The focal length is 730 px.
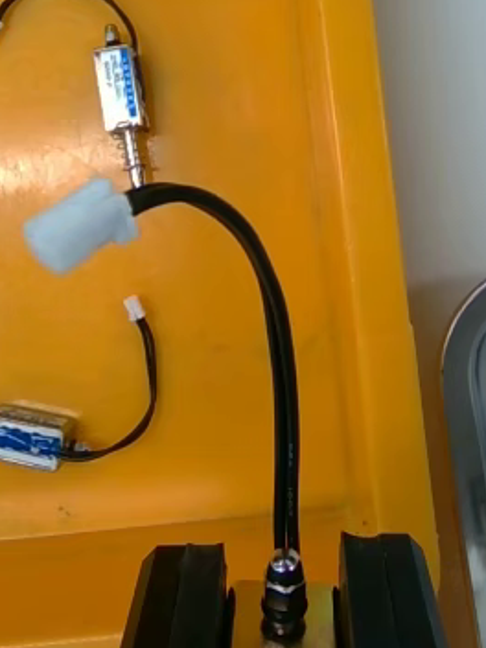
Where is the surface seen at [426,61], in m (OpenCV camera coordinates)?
(0.069, -0.098, 0.258)

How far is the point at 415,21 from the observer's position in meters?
0.257

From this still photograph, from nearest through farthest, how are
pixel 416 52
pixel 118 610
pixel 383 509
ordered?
1. pixel 383 509
2. pixel 118 610
3. pixel 416 52

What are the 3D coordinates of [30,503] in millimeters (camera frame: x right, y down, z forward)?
(-80, 66, 290)

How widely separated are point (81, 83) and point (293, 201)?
0.092m

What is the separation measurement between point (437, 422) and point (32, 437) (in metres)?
0.148

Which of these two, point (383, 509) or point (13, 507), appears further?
point (13, 507)

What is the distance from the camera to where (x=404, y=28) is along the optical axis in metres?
0.257

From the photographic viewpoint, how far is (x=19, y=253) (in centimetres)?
27.7

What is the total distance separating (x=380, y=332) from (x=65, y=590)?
13.6 centimetres

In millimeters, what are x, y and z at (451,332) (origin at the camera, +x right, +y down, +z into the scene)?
(70, 3, 243)

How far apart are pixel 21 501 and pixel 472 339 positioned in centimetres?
17.8

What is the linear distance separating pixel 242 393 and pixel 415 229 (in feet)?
0.293

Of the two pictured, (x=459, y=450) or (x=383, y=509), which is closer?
(x=383, y=509)

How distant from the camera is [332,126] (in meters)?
0.201

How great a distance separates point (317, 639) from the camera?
3.92 inches

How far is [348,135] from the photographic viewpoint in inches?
7.82

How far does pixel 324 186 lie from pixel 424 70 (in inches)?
2.74

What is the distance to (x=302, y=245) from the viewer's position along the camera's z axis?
0.883 ft

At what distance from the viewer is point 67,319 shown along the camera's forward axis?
280 millimetres

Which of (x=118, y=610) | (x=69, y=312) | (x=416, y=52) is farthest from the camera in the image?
(x=69, y=312)

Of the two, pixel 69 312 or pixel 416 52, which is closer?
pixel 416 52

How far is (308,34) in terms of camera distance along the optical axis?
0.224 m
